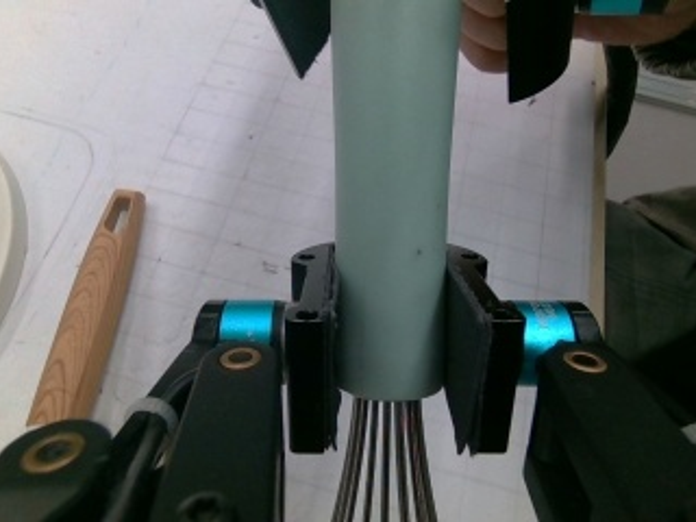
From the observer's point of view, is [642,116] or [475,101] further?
[642,116]

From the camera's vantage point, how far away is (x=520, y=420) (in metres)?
0.217

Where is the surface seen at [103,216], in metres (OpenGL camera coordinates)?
(-0.121, 0.022, -0.230)

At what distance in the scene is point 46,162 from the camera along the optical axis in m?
0.257

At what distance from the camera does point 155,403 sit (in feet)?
0.221

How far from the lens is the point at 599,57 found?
322mm

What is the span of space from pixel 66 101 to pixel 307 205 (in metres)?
0.160

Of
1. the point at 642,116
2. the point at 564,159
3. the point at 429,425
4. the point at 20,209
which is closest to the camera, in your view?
the point at 429,425

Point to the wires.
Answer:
(379,466)

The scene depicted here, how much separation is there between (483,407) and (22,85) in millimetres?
323

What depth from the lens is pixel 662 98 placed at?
1234 millimetres

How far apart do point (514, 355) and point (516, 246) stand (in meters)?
0.194

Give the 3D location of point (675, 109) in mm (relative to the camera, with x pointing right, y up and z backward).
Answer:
(847, 392, -1227)

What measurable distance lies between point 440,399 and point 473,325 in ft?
0.501

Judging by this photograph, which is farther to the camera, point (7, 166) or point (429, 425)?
point (7, 166)

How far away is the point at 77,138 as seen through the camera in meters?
0.265

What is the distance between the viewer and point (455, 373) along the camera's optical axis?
0.087 m

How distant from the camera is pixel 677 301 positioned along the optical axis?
1.177ft
